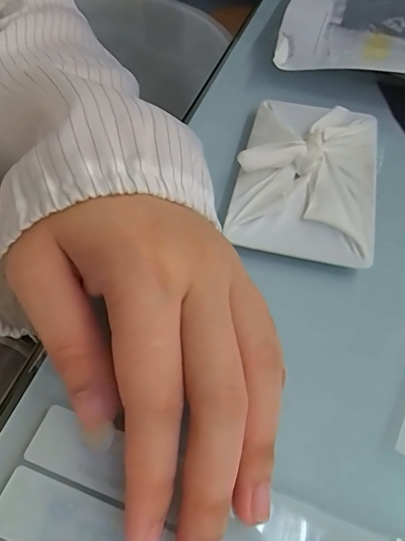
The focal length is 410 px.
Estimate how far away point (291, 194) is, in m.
0.21
